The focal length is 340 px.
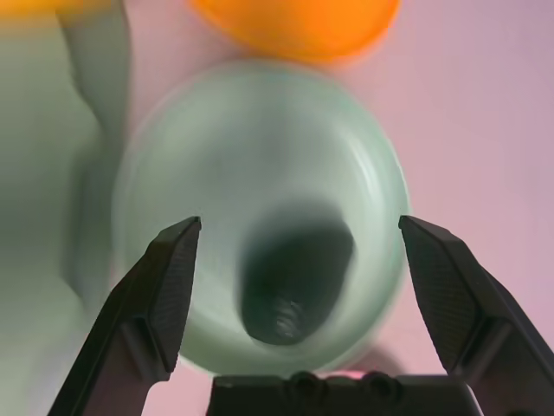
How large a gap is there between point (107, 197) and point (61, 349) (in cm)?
8.4

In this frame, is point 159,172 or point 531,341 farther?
point 159,172

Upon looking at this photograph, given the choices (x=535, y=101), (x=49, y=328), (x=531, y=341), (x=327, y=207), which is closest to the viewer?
(x=531, y=341)

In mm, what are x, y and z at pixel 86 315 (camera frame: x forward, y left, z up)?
(183, 101, -58)

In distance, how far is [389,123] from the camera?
0.256 meters

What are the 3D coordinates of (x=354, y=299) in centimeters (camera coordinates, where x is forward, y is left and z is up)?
(22.9, -5.5, -6.2)

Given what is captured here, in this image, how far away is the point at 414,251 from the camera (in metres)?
0.115

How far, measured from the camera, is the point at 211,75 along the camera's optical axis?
0.208 metres

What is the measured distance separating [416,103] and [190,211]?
196mm

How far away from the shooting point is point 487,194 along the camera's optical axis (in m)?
0.298

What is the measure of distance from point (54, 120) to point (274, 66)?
0.131m

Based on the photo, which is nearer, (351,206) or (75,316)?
(75,316)

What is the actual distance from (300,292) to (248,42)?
6.51 inches

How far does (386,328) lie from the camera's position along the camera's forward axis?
25.3 cm

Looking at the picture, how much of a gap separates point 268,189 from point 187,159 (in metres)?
0.054

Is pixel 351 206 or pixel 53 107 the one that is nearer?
pixel 53 107

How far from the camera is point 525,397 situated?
0.068 meters

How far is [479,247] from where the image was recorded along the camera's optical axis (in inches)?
11.50

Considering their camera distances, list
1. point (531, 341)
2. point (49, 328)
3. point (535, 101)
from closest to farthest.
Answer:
point (531, 341) < point (49, 328) < point (535, 101)

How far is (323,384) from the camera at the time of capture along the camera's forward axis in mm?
62

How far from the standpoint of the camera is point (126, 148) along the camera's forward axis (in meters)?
0.191

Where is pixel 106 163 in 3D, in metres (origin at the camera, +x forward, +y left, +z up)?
(0.187, 0.092, 0.024)

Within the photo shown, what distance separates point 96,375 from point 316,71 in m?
0.219
